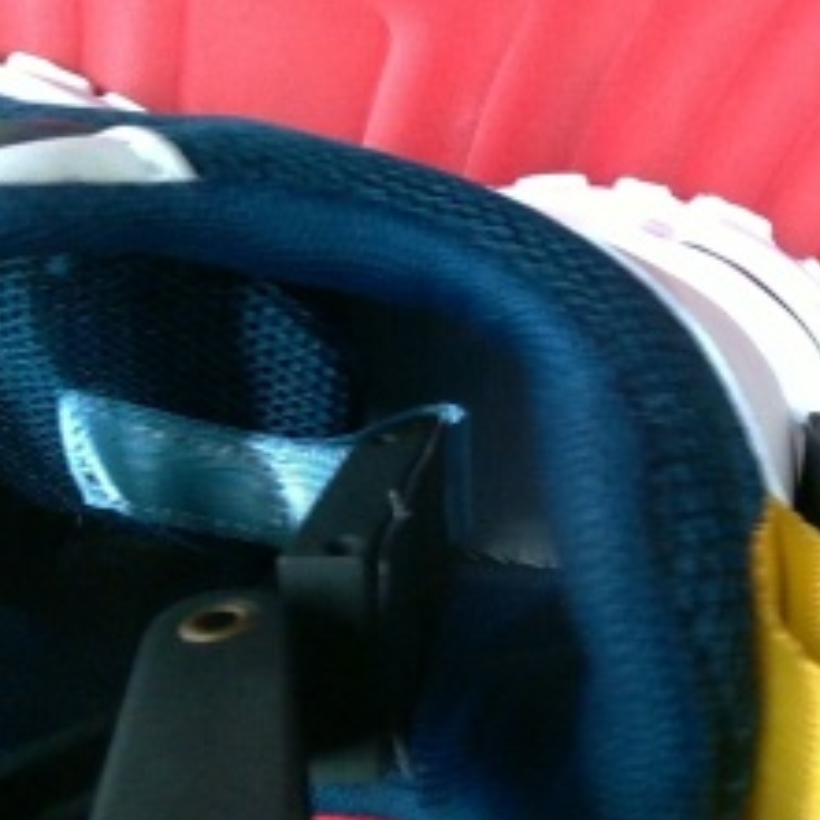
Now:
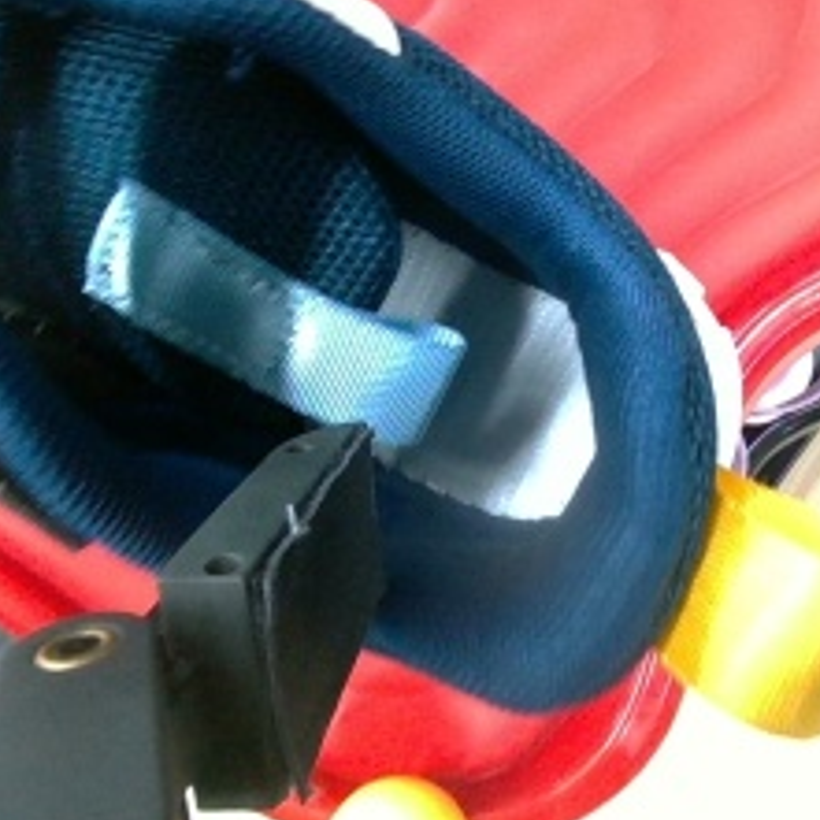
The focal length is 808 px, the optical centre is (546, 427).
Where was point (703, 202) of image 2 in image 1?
[778, 126]
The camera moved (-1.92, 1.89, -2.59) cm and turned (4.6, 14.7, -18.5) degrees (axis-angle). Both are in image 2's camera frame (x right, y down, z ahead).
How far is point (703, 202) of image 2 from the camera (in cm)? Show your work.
Same point in image 1: (778, 126)
Lens distortion: small
Corrected for the turn = (778, 126) rotated by (-4.6, -14.7, 18.5) degrees = (632, 260)
Shift in x = 632 - 703 = -71 px
Pixels from centre = 632 - 546 = 86 px
Depth = (focal length * move right - pixels from centre * move ahead) / shift = (808 * (-1.92) - 86 * (-2.59)) / (-71) = (-1551.36 - (-222.74)) / (-71) = -1328.62 / (-71) = 18.7 cm
